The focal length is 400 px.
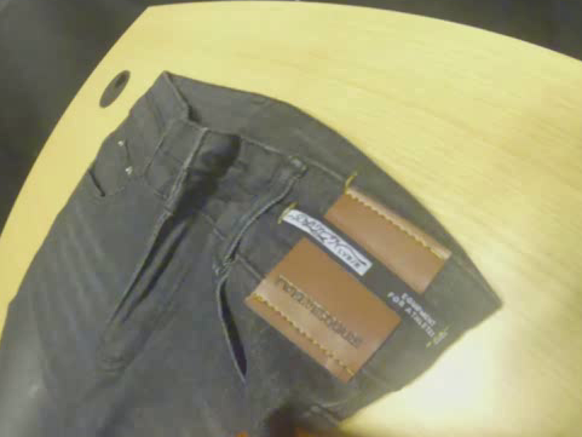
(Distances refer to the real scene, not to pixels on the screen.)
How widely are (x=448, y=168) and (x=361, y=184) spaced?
38 millimetres

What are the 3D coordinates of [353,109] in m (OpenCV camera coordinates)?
(0.033, -0.065, 0.199)

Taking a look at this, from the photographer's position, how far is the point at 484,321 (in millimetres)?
124

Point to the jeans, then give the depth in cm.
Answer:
[150,310], 19.9 cm

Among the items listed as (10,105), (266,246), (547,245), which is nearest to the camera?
(547,245)

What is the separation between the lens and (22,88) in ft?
2.016

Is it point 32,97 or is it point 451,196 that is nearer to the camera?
point 451,196

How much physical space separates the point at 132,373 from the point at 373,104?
0.206 m

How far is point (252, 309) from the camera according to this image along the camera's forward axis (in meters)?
0.157

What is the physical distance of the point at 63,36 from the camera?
606mm

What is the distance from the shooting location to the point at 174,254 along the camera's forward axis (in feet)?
0.675

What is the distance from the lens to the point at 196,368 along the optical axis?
168 mm

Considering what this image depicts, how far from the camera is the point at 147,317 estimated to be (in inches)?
7.80

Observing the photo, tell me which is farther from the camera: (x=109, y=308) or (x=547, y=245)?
(x=109, y=308)

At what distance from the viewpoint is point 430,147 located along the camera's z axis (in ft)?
0.546

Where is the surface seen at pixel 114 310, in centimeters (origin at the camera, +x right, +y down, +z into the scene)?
(-10.3, 5.7, 21.1)

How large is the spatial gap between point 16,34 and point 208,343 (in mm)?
756

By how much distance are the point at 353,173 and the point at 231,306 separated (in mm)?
84
